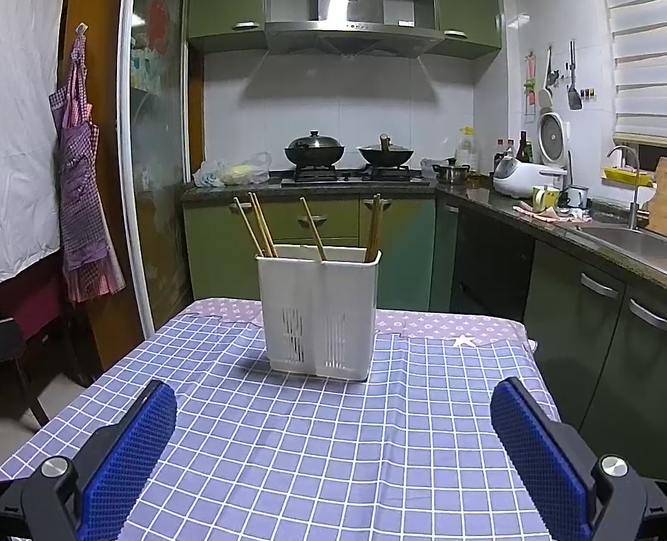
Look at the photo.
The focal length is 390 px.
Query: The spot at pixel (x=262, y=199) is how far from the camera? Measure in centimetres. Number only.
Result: 183.5
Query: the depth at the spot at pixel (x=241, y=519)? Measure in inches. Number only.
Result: 10.8
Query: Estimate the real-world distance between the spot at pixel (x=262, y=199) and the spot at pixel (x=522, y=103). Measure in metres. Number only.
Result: 1.525
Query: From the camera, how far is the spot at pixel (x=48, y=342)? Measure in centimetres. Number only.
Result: 147.8
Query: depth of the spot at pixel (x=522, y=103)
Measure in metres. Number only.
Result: 1.848
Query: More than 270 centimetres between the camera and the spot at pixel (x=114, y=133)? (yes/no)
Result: no
